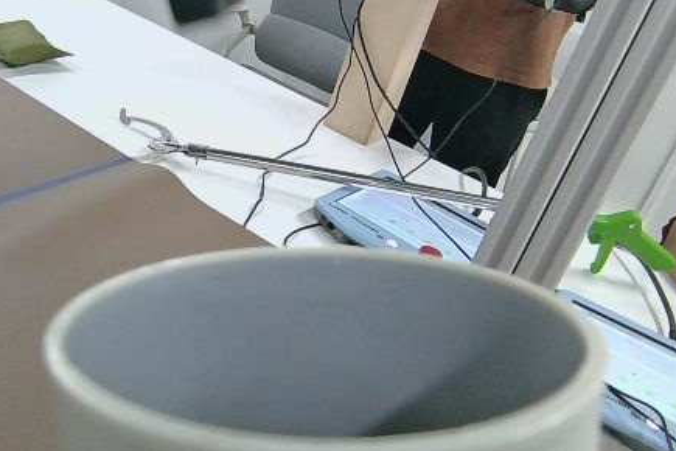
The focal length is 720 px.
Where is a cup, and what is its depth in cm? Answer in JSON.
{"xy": [356, 391], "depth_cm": 17.3}
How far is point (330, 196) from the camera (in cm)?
99.5
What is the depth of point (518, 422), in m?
0.113
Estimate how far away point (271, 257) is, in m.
0.165
